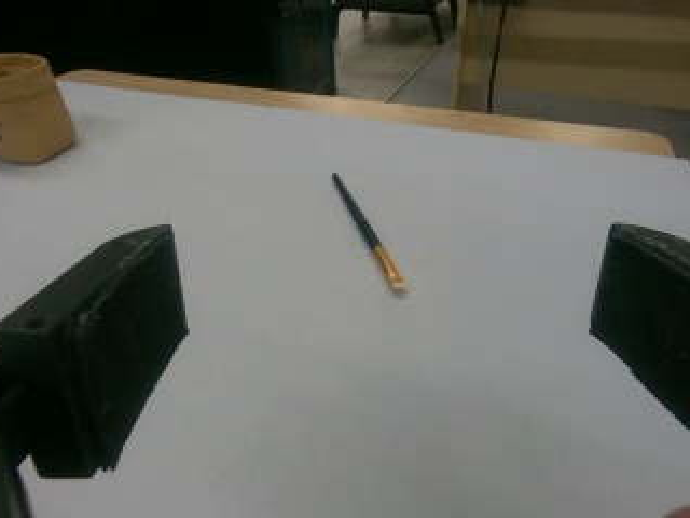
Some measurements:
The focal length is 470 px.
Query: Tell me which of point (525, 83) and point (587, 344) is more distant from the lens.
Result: point (525, 83)
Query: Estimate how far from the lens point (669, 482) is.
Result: about 179 mm
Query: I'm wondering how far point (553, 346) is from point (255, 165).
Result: about 283 mm
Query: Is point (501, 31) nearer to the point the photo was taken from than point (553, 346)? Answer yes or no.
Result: no
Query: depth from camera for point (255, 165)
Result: about 410 mm
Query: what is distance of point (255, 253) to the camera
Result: about 311 mm
